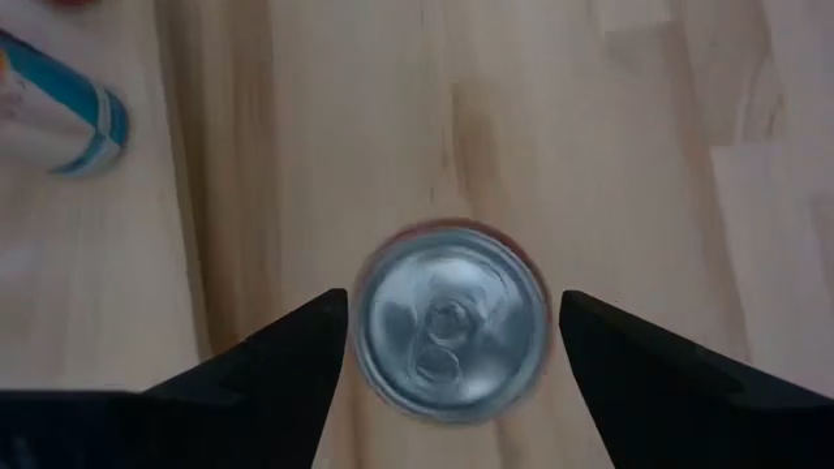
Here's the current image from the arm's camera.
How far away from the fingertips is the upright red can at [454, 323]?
That's about 0.3 inches.
